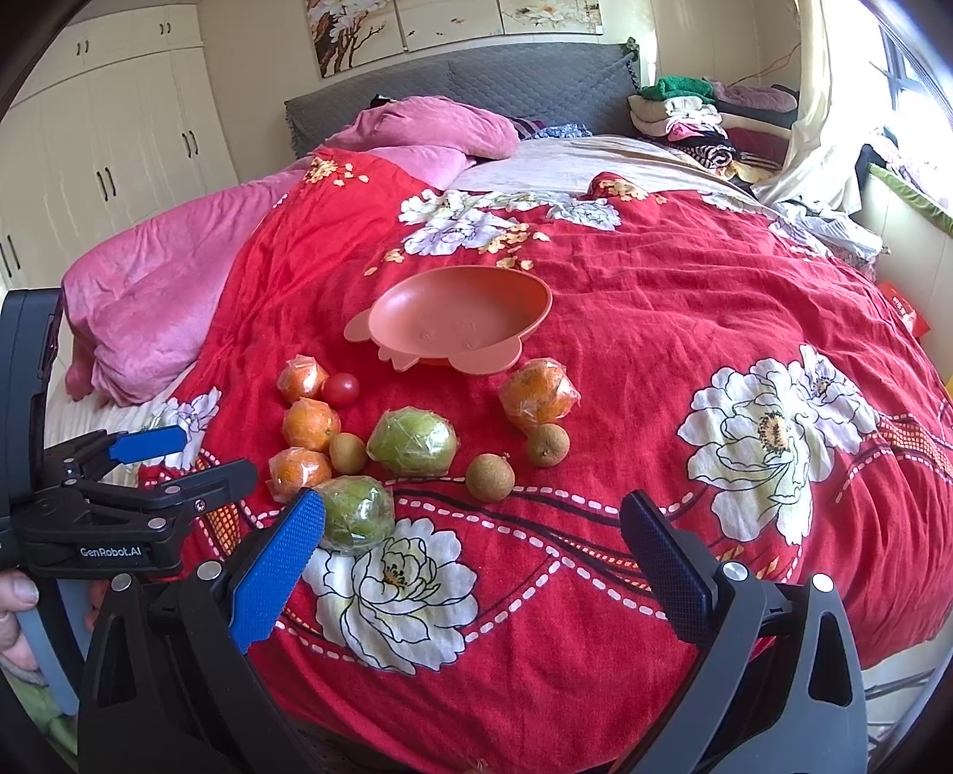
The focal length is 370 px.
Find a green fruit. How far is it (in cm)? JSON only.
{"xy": [411, 442], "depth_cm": 19.6}
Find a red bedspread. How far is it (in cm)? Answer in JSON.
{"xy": [752, 385], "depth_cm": 18.6}
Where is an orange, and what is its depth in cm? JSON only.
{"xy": [313, 423], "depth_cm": 22.5}
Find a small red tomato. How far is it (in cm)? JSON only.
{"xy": [342, 388], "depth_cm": 25.7}
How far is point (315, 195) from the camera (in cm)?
44.9
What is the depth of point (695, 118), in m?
1.053
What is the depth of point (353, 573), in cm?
16.9
